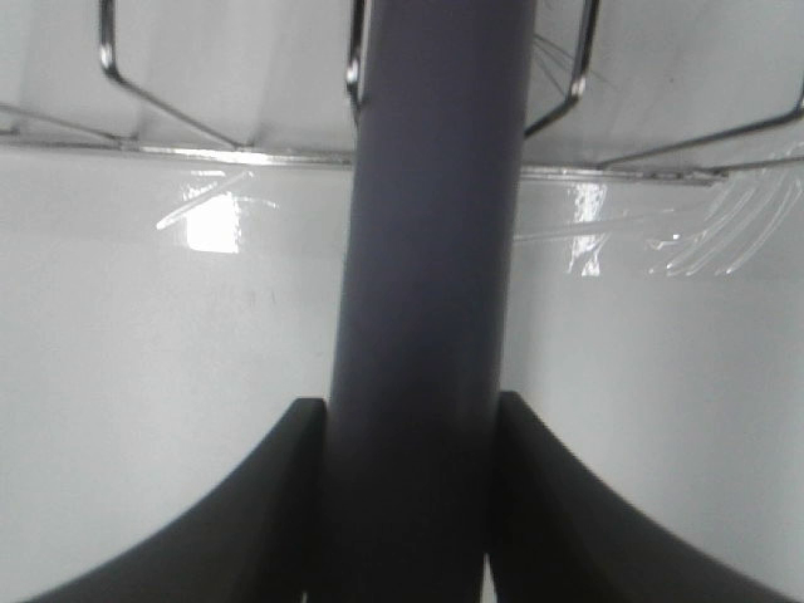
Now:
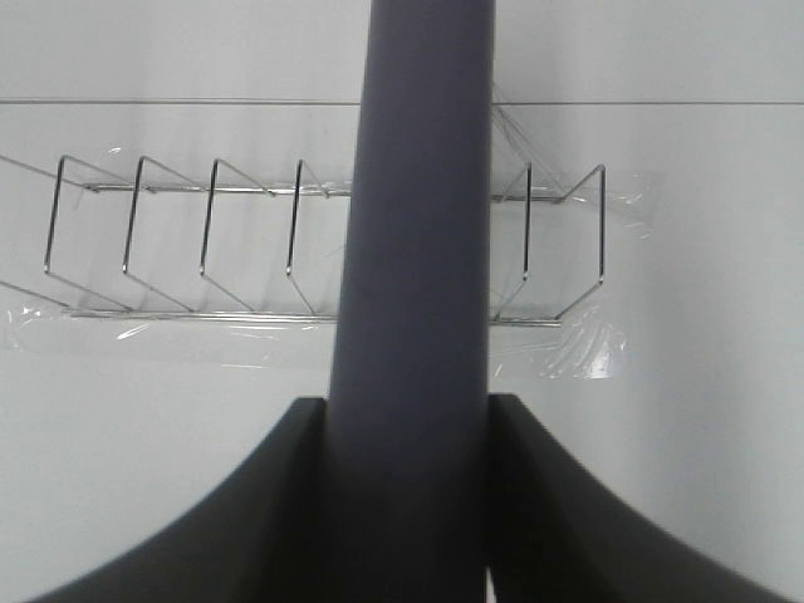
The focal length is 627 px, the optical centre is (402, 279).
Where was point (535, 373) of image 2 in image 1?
[653, 269]
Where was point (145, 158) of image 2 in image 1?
out of view
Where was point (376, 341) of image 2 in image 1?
moved
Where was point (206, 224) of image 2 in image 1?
out of view
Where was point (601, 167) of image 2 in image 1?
out of view
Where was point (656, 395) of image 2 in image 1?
out of view
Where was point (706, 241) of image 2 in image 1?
out of view
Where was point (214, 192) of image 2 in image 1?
out of view
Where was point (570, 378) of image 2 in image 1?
[714, 279]
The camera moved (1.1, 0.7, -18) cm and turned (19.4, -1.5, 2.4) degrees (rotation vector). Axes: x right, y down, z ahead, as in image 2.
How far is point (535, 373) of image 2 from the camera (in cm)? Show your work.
Match in image 1: (653, 269)
Lens distortion: small
Without the rotation = (653, 269) rotated by (-19.4, 1.5, -2.4) degrees = (690, 478)
Disparity in x = 690 - 535 = 155 px
Pixels from centre = 690 - 402 = 288 px
Depth = (focal length × move right - pixels from centre × move ahead) / disparity = (627 × 1.1 - 288 × (-18)) / 155 = (689.7 - (-5184)) / 155 = 5873.7 / 155 = 37.9 cm
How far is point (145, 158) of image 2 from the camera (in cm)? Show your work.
Match in image 1: out of view, so can't triangulate
Depth ≈ 39.9 cm
